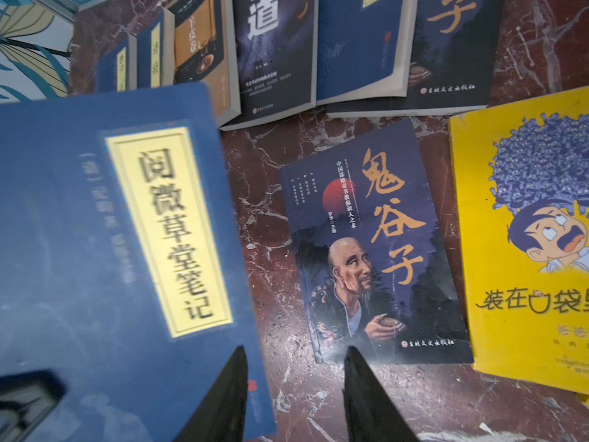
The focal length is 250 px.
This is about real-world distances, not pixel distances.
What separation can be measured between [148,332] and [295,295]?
199 mm

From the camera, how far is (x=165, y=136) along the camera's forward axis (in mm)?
98

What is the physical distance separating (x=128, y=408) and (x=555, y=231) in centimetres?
30.4

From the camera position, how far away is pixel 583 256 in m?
0.186

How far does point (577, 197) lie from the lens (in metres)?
0.189

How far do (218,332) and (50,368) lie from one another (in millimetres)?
73

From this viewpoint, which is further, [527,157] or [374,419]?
[527,157]

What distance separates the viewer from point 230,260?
0.385 ft

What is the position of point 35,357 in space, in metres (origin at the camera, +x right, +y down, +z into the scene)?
(-0.113, 0.056, 0.108)

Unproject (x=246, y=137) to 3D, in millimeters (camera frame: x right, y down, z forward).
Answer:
(-66, -105, 332)

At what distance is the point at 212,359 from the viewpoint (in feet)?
0.417

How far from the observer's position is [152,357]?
4.72 inches

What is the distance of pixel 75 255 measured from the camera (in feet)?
0.338

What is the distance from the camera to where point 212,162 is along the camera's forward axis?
105mm

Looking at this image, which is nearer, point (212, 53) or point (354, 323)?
point (354, 323)

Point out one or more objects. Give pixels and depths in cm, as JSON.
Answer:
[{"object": "bald man", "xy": [349, 273], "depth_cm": 26.2}]

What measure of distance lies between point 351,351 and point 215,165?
8.7 cm

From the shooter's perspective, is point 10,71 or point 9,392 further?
point 10,71
